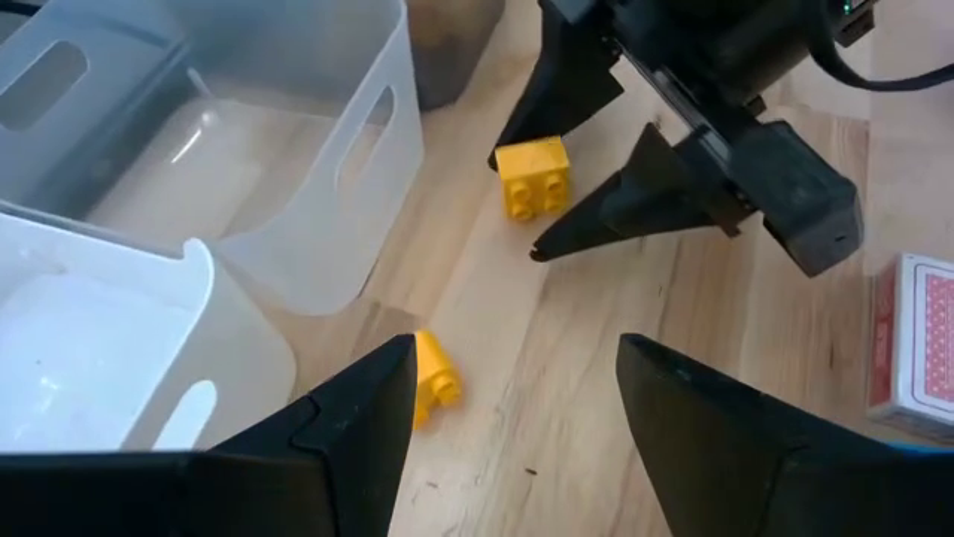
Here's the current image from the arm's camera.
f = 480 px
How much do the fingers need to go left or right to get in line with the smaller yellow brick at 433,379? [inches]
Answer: left 1.1
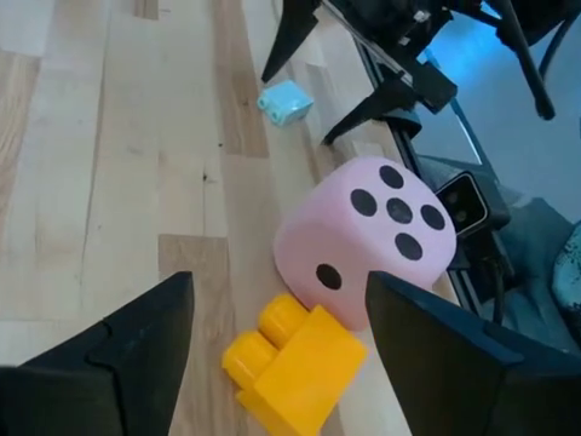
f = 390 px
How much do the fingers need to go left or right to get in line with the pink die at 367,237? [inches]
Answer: right 1.9
